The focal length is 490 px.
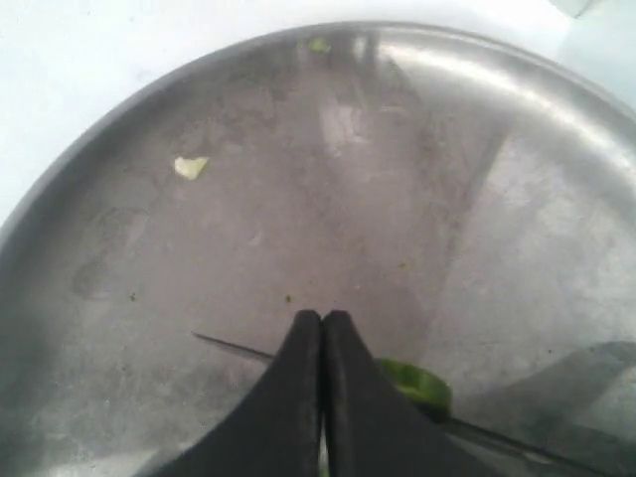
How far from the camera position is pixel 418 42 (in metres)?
0.177

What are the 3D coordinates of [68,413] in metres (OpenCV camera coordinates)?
(-0.069, 0.055, 0.137)

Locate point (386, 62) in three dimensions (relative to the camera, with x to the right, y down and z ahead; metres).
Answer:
(0.025, -0.055, 0.176)

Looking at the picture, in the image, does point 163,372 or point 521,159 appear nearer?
point 163,372

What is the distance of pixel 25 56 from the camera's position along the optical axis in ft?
0.587

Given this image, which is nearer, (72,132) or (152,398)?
(152,398)

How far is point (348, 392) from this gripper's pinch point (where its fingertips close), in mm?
40

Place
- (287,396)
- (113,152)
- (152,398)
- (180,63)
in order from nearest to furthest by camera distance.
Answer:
(287,396)
(152,398)
(113,152)
(180,63)

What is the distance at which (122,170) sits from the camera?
161 mm

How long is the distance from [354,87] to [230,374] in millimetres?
106

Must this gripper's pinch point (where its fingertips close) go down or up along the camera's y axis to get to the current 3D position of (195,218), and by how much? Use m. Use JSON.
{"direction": "up", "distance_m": 0.031}

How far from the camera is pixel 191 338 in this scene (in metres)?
0.147

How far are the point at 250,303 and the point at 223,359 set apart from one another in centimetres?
1.8

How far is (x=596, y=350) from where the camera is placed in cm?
15.6

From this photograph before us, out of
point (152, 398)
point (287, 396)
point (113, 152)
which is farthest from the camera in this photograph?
point (113, 152)

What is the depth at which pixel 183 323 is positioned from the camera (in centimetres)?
14.8

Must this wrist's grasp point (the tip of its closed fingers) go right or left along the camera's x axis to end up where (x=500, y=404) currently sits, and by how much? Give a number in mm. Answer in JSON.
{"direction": "right", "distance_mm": 53}

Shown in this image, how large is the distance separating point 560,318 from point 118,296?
0.458 ft

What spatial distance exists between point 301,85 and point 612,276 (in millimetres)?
124

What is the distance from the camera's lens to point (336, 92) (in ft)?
0.577

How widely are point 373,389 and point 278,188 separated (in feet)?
0.315

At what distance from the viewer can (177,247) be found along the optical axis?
15.6 cm

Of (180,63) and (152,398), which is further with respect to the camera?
(180,63)

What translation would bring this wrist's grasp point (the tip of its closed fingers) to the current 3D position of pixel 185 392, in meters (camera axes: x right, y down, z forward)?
(-0.039, 0.019, 0.022)

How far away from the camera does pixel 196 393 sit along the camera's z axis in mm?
142

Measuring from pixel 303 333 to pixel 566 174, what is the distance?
12.4 centimetres

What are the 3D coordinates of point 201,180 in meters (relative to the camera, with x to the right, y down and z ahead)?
(-0.039, -0.012, 0.164)
